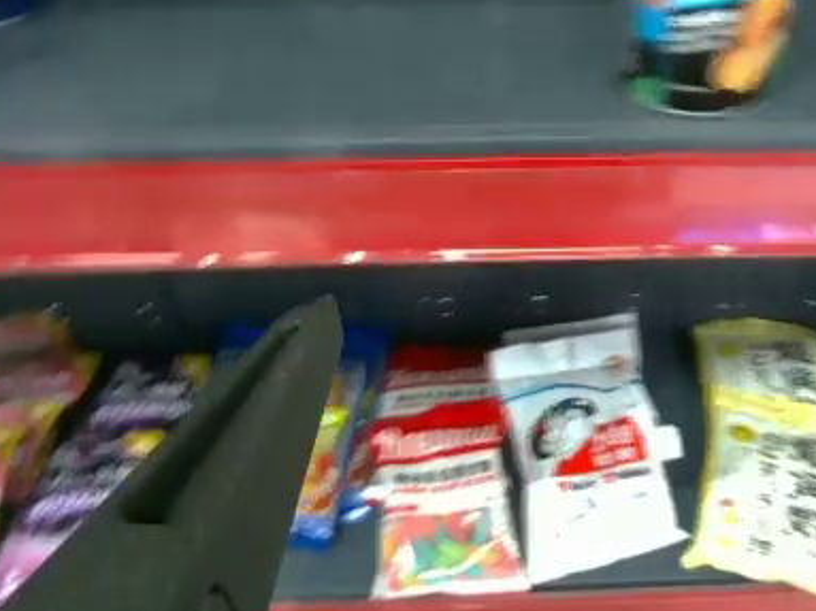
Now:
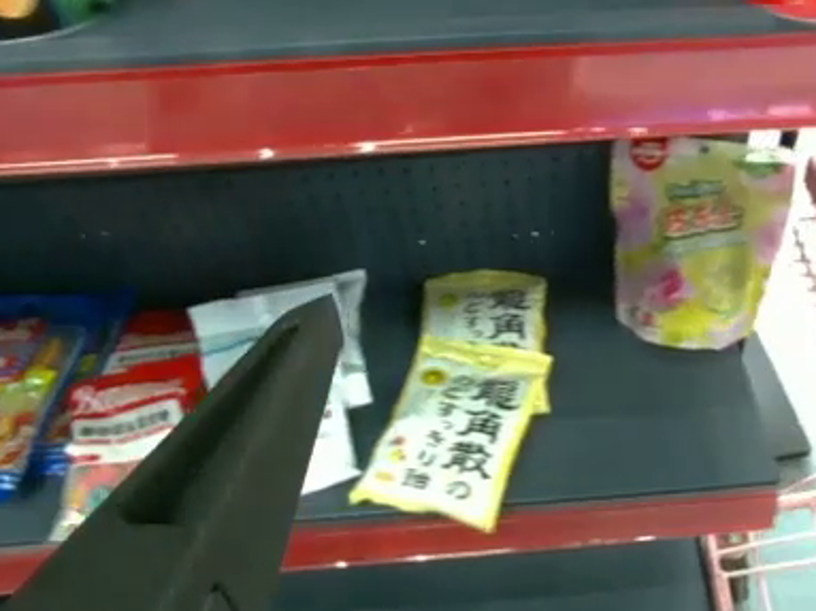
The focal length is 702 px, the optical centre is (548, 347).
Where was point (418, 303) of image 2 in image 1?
[690, 350]
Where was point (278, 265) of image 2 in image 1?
[551, 305]
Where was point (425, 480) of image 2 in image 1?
[768, 546]
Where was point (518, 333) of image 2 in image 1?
[815, 389]
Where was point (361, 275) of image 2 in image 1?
[632, 319]
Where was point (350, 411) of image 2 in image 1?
[666, 468]
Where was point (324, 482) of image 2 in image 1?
[653, 543]
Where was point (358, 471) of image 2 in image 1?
[687, 533]
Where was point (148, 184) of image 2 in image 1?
hidden
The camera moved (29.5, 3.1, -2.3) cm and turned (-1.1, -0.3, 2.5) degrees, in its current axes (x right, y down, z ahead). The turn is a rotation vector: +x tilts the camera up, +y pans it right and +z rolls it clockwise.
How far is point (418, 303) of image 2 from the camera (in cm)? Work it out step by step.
Match in image 1: (690, 350)
Lens distortion: small
Corrected for the turn = (690, 350) rotated by (1.1, 0.3, -2.5) degrees = (694, 330)
Shift in x = 694 - 418 = 276 px
Pixels from centre = 694 - 548 = 146 px
Depth = (focal length * move right - pixels from centre * move ahead) / shift = (702 * 29.5 - 146 * (-2.3)) / 276 = (20709 - (-335.8)) / 276 = 21044.8 / 276 = 76.2 cm
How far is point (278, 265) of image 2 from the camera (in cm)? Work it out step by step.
Match in image 1: (551, 305)
Lens distortion: small
Corrected for the turn = (551, 305) rotated by (1.1, 0.3, -2.5) degrees = (553, 291)
Shift in x = 553 - 278 = 275 px
Pixels from centre = 553 - 548 = 5 px
Depth = (focal length * move right - pixels from centre * move ahead) / shift = (702 * 29.5 - 5 * (-2.3)) / 275 = (20709 - (-11.5)) / 275 = 20720.5 / 275 = 75.3 cm
